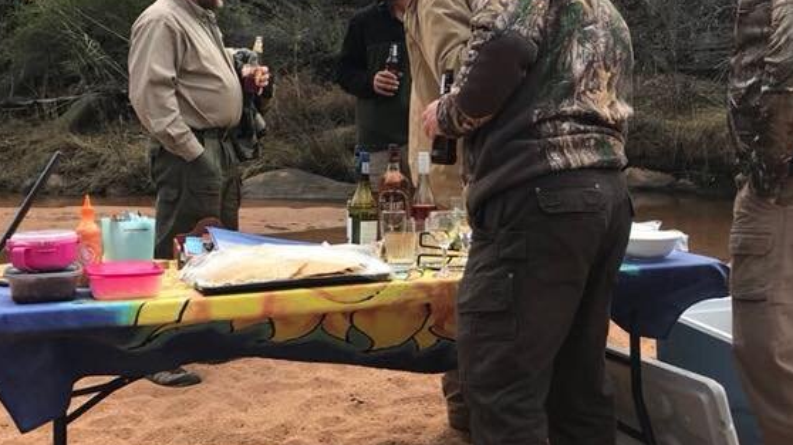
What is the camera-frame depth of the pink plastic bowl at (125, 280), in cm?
282.8
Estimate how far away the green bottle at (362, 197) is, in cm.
365.6
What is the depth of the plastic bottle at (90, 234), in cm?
316.6
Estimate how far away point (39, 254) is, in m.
2.844
